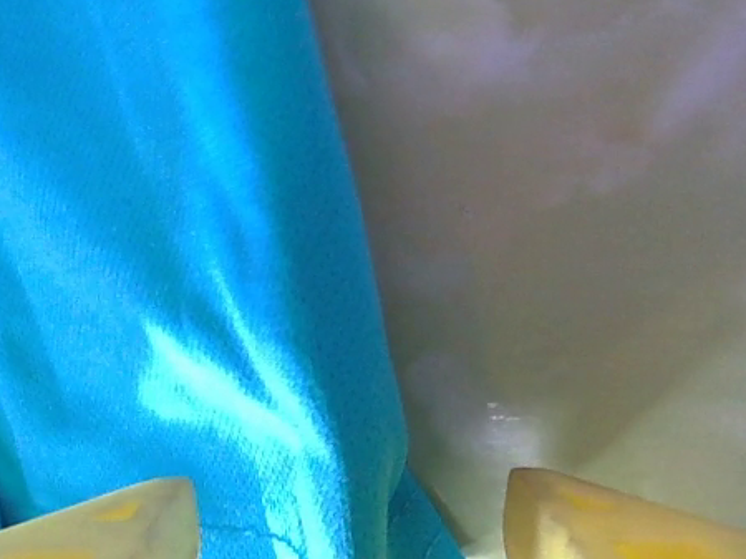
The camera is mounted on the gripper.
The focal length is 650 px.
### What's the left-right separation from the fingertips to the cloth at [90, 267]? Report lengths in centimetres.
left by 5.2

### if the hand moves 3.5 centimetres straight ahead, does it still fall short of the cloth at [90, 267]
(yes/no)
Yes

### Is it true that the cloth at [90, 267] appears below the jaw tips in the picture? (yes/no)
No

